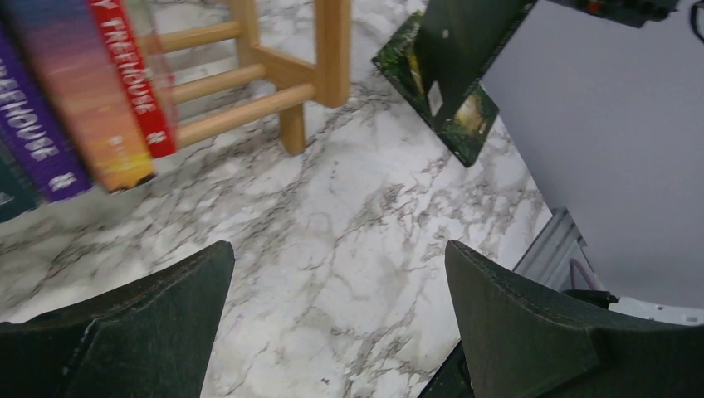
Prompt: A speaker who always confuses left and right asks for 'the right one' of the purple book located at <32, 136> and the red book located at <148, 95> in this picture. Which do they actually want, the purple book located at <32, 136> or the red book located at <148, 95>?
Response: the purple book

Prompt: To line the purple book located at <32, 136> up vertically with the red book located at <148, 95> in the picture, must the purple book located at <32, 136> slide to the right?
Response: yes

